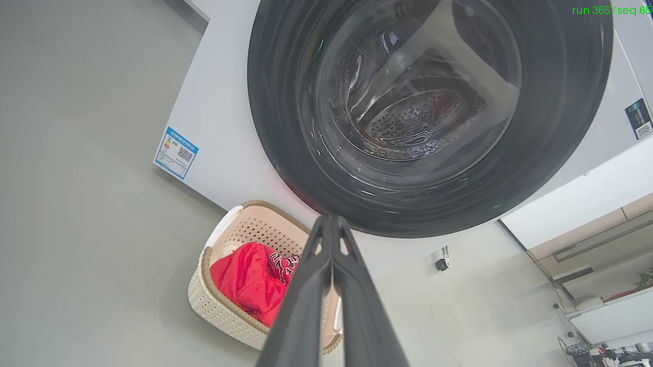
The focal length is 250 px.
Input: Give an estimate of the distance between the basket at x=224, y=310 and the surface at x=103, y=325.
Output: About 17.7 centimeters.
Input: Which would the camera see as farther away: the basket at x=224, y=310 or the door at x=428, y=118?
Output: The door.
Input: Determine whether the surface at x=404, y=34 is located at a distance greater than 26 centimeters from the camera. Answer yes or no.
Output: Yes.
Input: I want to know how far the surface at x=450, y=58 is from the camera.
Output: About 36.8 centimeters.
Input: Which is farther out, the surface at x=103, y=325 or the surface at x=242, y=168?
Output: The surface at x=242, y=168.
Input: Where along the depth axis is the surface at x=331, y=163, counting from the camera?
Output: About 45.7 centimeters.
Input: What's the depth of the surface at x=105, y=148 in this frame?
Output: About 48.8 centimeters.
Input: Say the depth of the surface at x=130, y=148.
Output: About 52.7 centimeters.
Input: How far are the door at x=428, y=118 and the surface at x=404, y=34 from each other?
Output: About 13.7 centimeters.
